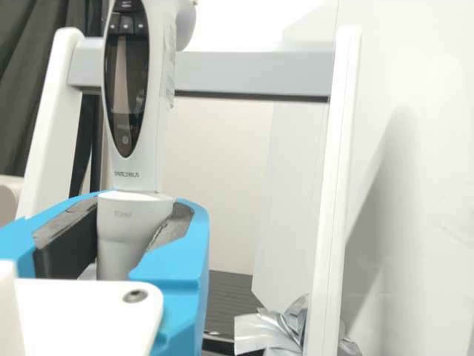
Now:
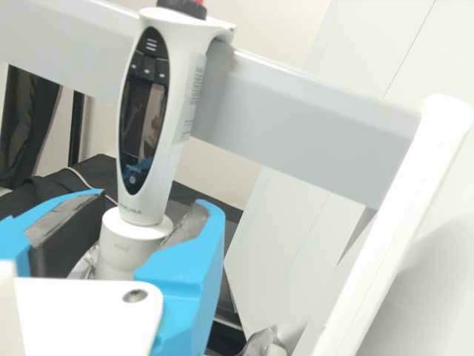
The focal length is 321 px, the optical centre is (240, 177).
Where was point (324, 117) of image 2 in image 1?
[283, 55]
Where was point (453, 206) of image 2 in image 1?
[388, 108]
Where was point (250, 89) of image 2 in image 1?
[237, 53]
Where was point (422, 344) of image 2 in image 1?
[408, 205]
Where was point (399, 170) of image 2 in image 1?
[334, 68]
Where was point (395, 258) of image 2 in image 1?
[348, 113]
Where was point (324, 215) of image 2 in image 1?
[317, 173]
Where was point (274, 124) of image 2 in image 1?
[256, 68]
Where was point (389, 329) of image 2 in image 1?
[386, 216]
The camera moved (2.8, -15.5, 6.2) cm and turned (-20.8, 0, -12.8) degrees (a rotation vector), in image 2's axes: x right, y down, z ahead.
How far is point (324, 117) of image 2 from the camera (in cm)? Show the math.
In image 1: (283, 55)
Lens distortion: small
Without the rotation = (283, 55) rotated by (20.8, 0, 12.8) degrees = (341, -89)
Parallax in y = -89 - 117 = -206 px
Pixels from centre = -89 - 177 = -266 px
Depth = (focal length * move down - pixels from centre * move ahead) / parallax = (321 * (-15.5) - (-266) * 6.2) / (-206) = (-4975.5 - (-1649.2)) / (-206) = -3326.3 / (-206) = 16.1 cm
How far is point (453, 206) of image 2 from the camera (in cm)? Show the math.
In image 1: (388, 108)
Lens distortion: small
Without the rotation = (388, 108) rotated by (20.8, 0, 12.8) degrees = (436, 13)
Parallax in y = 13 - 206 = -193 px
Pixels from centre = 13 - 177 = -164 px
Depth = (focal length * move down - pixels from centre * move ahead) / parallax = (321 * (-15.5) - (-164) * 6.2) / (-193) = (-4975.5 - (-1016.8)) / (-193) = -3958.7 / (-193) = 20.5 cm
